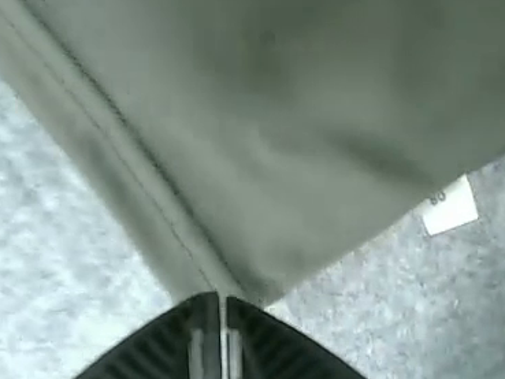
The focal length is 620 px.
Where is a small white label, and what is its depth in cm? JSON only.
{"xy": [450, 204], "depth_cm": 19.1}
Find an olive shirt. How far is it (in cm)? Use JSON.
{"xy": [301, 54], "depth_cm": 16.1}
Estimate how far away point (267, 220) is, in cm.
17.8
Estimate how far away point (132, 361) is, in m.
0.11
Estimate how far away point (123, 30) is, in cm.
16.9
